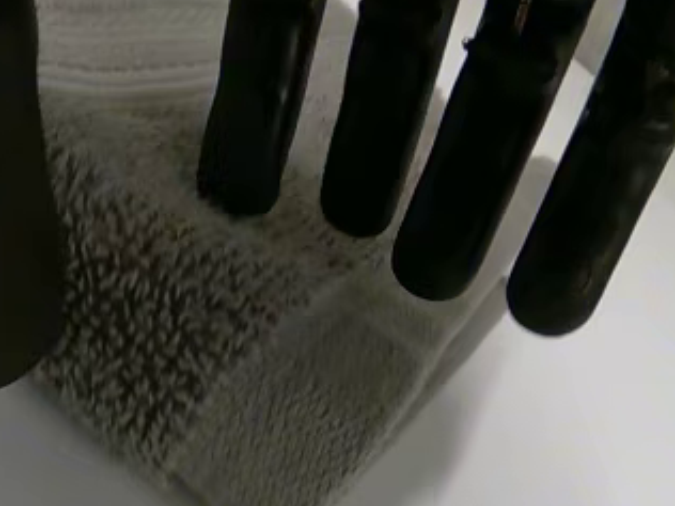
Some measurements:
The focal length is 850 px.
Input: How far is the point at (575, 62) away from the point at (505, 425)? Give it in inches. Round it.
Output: 18 inches
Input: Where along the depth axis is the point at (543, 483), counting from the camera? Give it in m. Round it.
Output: 0.18 meters
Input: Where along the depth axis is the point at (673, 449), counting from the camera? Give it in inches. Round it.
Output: 9 inches
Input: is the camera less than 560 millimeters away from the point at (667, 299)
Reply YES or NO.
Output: YES
